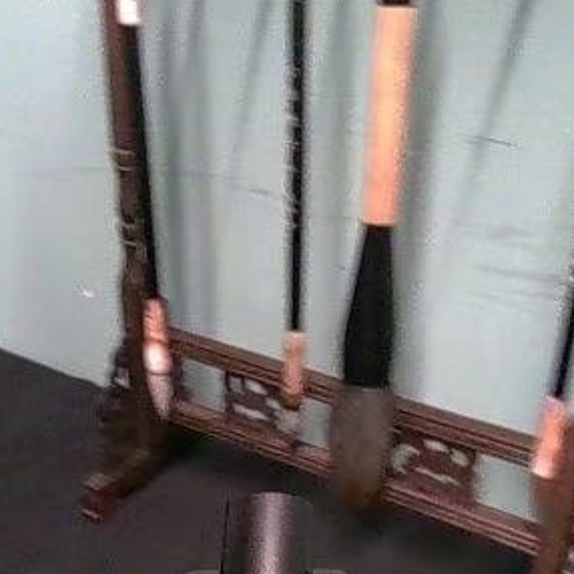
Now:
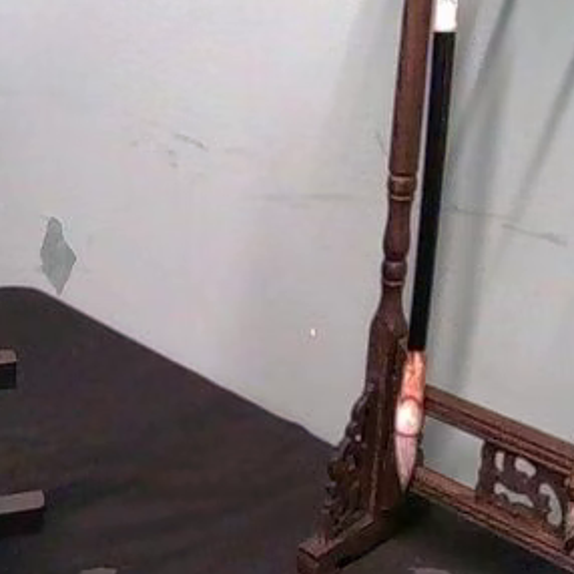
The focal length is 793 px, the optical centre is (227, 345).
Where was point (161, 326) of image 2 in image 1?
out of view
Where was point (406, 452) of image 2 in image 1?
[161, 388]
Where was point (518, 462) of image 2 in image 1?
[248, 383]
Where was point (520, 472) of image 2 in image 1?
[252, 391]
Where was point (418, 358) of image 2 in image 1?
[157, 305]
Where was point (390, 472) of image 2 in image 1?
[150, 407]
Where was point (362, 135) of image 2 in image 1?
[103, 112]
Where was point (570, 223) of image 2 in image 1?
[274, 178]
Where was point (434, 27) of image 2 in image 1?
[119, 21]
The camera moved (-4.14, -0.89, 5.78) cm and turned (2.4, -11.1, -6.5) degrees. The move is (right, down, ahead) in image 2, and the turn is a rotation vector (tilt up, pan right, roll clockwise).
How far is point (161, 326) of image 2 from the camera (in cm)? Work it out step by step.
Same point in image 1: out of view, so can't triangulate
Depth by eye ≈ 66.7 cm
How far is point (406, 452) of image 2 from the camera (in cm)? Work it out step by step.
Same point in image 1: (161, 388)
Lens distortion: small
Without the rotation = (161, 388) rotated by (-2.4, 11.1, 6.5) degrees = (308, 423)
Disparity in x = 308 − 406 = -98 px
Pixels from centre = 308 − 227 = 81 px
Depth = (focal length × move right − pixels from centre × move ahead) ÷ disparity = (793 × (-4.14) − 81 × 5.78) ÷ (-98) = (-3283.02 − 468.18) ÷ (-98) = -3751.2 ÷ (-98) = 38.3 cm
